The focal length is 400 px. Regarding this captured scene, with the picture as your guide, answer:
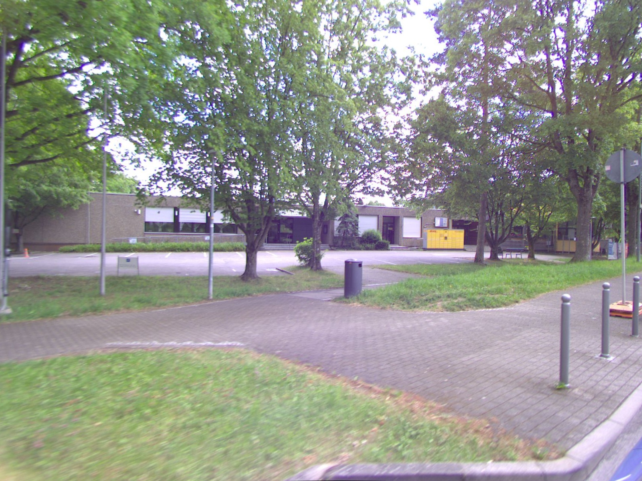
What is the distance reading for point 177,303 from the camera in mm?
10216

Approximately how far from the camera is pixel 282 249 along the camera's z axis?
1404 inches

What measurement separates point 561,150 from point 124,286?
19607mm

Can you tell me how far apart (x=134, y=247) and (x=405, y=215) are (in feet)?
83.0

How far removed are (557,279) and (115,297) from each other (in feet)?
39.2

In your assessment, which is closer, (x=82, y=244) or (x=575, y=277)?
(x=575, y=277)

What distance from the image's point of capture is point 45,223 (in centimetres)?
3114

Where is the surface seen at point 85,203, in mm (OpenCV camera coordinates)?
(-18359, -2837, 31939)

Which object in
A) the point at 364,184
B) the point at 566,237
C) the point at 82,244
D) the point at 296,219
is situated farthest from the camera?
the point at 566,237

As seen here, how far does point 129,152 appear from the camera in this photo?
1718 cm

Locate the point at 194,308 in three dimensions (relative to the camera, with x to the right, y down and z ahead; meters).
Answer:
(-3.00, 1.54, 9.64)

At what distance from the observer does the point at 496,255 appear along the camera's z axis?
30319 millimetres

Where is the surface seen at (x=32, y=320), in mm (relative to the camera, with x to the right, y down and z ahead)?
(-5622, 1505, 8051)

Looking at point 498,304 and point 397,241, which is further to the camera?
point 397,241

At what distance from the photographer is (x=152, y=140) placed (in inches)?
649

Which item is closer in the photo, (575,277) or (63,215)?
(575,277)

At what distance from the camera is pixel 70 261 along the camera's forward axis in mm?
22470

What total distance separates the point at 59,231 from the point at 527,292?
33.4 m

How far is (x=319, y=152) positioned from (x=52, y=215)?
2692 centimetres

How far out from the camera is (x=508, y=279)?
10.2m

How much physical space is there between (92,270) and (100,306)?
10.9 m

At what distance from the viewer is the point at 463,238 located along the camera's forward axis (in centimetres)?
4019

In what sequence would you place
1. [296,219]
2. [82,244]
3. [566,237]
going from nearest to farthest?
[82,244], [296,219], [566,237]
